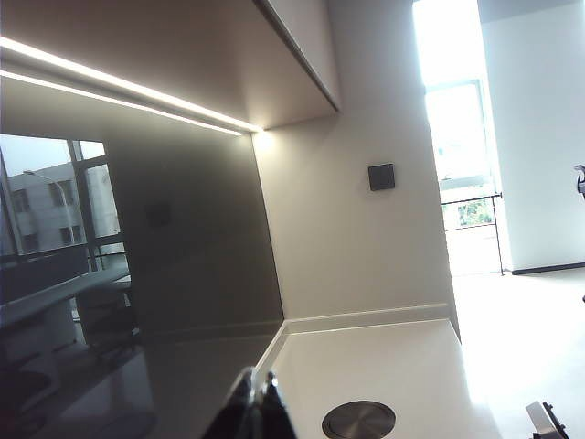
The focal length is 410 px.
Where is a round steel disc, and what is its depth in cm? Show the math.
Position in the image: (358, 419)
Edges: (323, 419), (396, 419)
Size in the image = 396 − 323 = 73 px
True size ≈ 17.1 cm
Depth = focal length × true size ÷ size in the image = 410 × 17.1 ÷ 73 = 96.0 cm
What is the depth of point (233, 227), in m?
1.237
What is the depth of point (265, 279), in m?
1.446
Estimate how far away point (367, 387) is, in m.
1.096
